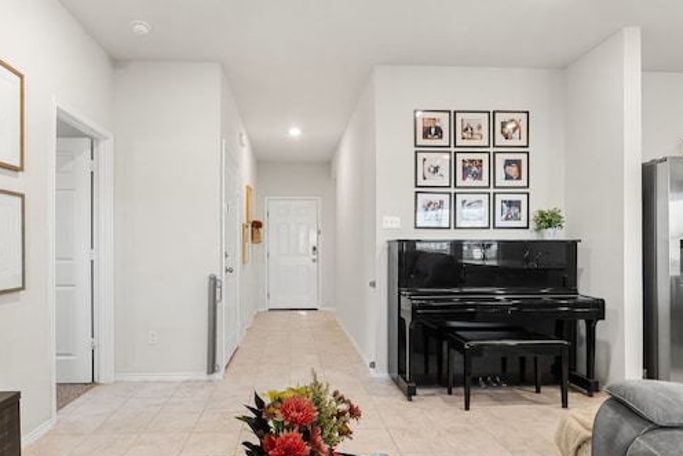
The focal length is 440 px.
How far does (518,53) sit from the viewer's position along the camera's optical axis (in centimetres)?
370

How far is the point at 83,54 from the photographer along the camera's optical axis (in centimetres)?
299

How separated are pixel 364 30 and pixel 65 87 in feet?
6.81

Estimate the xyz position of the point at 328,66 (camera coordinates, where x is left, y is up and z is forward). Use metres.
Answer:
(0.13, 1.38, 3.85)

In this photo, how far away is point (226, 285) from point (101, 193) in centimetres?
130

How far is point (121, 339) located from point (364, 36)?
3032mm

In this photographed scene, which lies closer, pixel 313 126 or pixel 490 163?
pixel 490 163

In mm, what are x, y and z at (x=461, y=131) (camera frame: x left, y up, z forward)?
(-1001, 807, 3850)

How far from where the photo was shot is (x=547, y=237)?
12.6 ft

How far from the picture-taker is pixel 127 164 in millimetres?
3474

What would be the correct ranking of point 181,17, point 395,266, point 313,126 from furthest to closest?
point 313,126 > point 395,266 > point 181,17

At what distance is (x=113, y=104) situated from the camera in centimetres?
349

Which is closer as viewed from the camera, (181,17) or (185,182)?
(181,17)

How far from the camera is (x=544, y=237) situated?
3839 millimetres

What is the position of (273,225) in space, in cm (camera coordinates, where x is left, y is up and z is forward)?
(121, 4, 761)

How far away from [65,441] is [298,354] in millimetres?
2384

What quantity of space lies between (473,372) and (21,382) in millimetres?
3092

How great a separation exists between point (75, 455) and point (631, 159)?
13.1ft

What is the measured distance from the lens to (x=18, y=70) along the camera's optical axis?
2.26m

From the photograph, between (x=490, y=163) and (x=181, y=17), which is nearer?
(x=181, y=17)

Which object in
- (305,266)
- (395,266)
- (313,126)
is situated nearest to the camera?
(395,266)

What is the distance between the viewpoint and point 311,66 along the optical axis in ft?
12.6

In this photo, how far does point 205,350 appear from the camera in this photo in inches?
137
